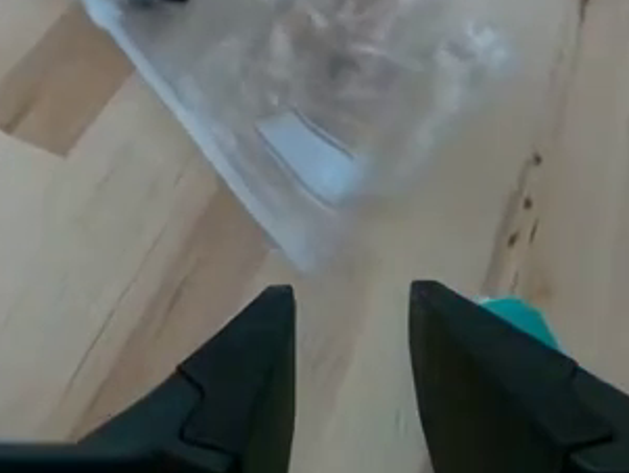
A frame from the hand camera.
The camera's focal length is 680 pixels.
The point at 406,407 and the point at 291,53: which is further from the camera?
the point at 291,53
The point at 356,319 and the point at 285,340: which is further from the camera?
the point at 356,319
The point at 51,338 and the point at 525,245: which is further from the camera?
the point at 525,245
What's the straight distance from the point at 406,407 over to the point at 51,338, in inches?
4.9 inches
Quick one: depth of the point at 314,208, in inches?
10.8 inches
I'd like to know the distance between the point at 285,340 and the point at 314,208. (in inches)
7.5 inches
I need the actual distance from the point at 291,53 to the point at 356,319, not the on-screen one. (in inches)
5.4 inches
